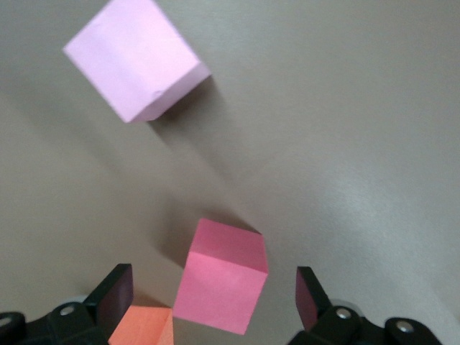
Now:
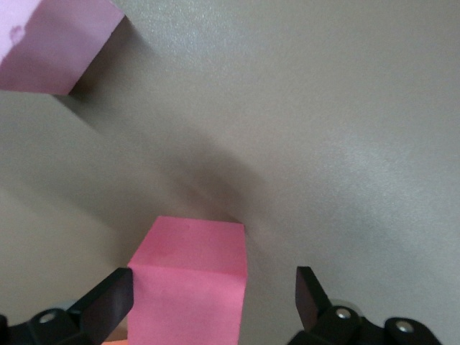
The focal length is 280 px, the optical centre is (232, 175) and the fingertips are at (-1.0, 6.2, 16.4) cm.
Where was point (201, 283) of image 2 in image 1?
[235, 272]
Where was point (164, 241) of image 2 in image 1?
[209, 239]
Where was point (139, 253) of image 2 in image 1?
[195, 244]
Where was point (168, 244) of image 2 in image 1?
[213, 241]
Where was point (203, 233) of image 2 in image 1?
[235, 237]
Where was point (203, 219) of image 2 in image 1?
[234, 226]
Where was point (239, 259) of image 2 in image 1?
[262, 259]
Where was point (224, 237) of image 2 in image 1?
[250, 242]
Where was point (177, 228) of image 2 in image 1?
[216, 230]
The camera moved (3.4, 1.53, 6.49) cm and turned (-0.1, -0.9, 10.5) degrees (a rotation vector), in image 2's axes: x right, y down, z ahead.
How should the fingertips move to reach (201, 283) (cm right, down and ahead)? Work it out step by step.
Same point in image 1: (235, 272)
Lens distortion: small
With the camera's turn undone = (235, 272) rotated by (0.1, 0.9, -10.5) degrees = (257, 269)
Shift in x = 257 - 201 = 56 px
Pixels from centre = 257 - 232 = 25 px
Depth = (focal length × move right - pixels from centre × move ahead) / shift = (280 × 3.4 - 25 × 6.49) / 56 = (952 - 162.25) / 56 = 789.75 / 56 = 14.1 cm
Right of the camera = (x - centre x) × depth / focal length = (201 - 232) × 14.1 / 280 = -1.6 cm
Down from the camera = (y - centre y) × depth / focal length = (283 - 175) × 14.1 / 280 = 5.4 cm
From the fingertips = (right, down, depth) - fingertips = (-1.6, 5.4, 14.1) - (-1.0, 6.2, 16.4) = (-0.6, -0.8, -2.3) cm
Between the fingers? yes
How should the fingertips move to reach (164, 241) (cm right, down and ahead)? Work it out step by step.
Same point in image 1: (209, 239)
Lens distortion: small
With the camera's turn undone = (209, 239) rotated by (0.1, 0.9, -10.5) degrees = (225, 241)
Shift in x = 225 - 164 = 61 px
Pixels from centre = 225 - 232 = -7 px
Depth = (focal length × move right - pixels from centre × move ahead) / shift = (280 × 3.4 - (-7) × 6.49) / 61 = (952 - (-45.43)) / 61 = 997.43 / 61 = 16.4 cm
Right of the camera = (x - centre x) × depth / focal length = (164 - 232) × 16.4 / 280 = -4.0 cm
Down from the camera = (y - centre y) × depth / focal length = (241 - 175) × 16.4 / 280 = 3.9 cm
From the fingertips = (right, down, depth) - fingertips = (-4.0, 3.9, 16.4) - (-1.0, 6.2, 16.4) = (-3.0, -2.3, 0.0) cm
Between the fingers? no
